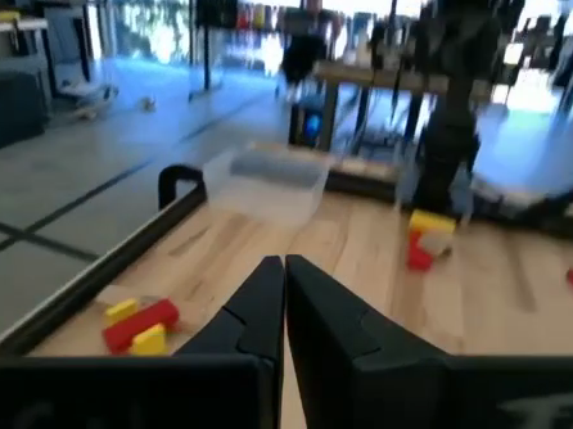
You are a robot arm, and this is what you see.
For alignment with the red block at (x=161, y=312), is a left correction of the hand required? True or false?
True.
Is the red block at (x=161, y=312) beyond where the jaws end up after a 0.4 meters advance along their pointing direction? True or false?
False.
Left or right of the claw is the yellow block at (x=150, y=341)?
Hmm, left.
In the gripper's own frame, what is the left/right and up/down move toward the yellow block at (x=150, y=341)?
Go 10.2 centimeters to the left and 20.9 centimeters down.
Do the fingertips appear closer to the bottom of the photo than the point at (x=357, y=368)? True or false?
False.
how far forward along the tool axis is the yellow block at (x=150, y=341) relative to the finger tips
23.6 centimeters ahead.
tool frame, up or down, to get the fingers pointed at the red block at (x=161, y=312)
In the end effector's frame, the vertical direction toward the red block at (x=161, y=312) is down.
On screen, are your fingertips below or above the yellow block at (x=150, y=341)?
In the shot, the fingertips are above the yellow block at (x=150, y=341).
